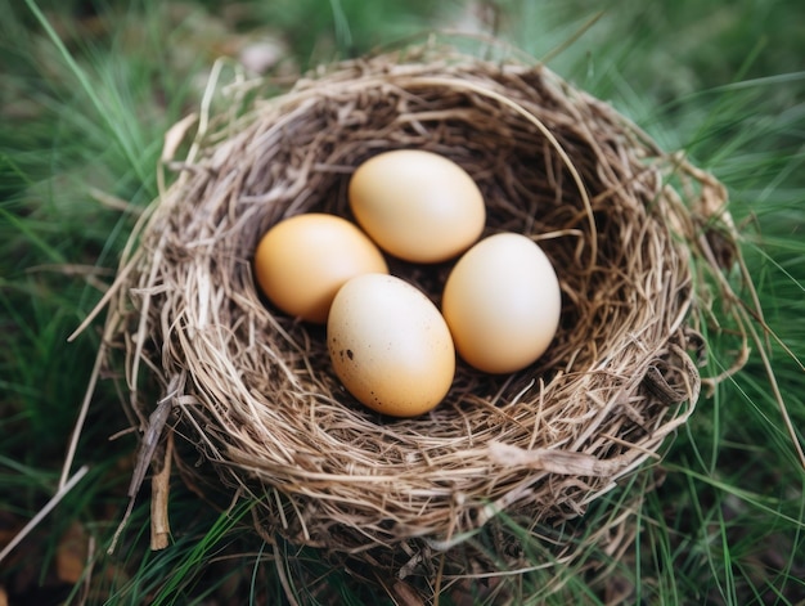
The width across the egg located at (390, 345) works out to 0.044 m.
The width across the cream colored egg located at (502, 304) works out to 0.045 m.
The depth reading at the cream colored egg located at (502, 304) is 0.339 m.
